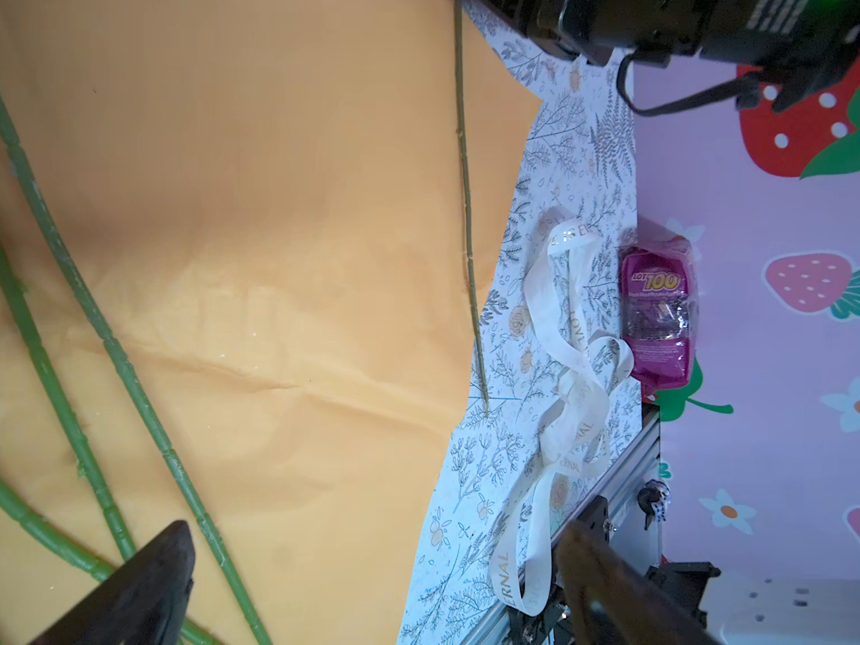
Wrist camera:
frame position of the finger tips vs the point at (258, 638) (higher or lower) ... Higher
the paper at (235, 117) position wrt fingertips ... Left 6.7 cm, then up 9.1 cm, then forward 14.3 cm
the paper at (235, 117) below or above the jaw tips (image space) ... Above
